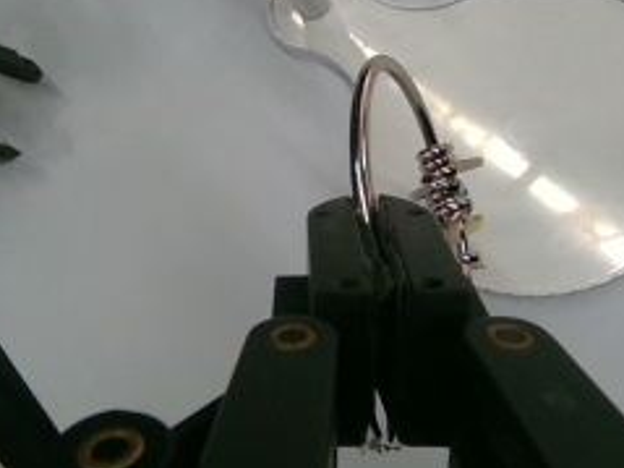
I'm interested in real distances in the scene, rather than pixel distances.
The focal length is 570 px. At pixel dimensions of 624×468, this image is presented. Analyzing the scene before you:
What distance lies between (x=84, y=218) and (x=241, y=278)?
12.3 centimetres

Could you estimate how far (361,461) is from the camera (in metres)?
0.311

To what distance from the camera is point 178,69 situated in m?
0.372

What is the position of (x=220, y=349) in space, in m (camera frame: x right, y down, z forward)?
(-0.054, 0.068, 0.342)

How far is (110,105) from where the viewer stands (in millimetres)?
385

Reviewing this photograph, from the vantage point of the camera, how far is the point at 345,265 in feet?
0.282

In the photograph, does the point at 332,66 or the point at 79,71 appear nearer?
the point at 332,66

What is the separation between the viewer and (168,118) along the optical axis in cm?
37.1

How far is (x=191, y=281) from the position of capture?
353mm

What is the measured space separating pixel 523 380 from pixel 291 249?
27.4 centimetres

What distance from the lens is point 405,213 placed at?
0.360 ft

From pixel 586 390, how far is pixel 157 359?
32.3 cm

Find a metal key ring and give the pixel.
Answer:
(379, 118)

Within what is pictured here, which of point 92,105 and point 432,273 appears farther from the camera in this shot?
point 92,105

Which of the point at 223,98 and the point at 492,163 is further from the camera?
the point at 223,98

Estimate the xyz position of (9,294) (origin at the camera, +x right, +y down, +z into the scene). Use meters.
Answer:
(-0.209, 0.041, 0.395)

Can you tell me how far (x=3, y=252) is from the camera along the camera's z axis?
400mm

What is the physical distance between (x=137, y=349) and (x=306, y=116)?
179mm
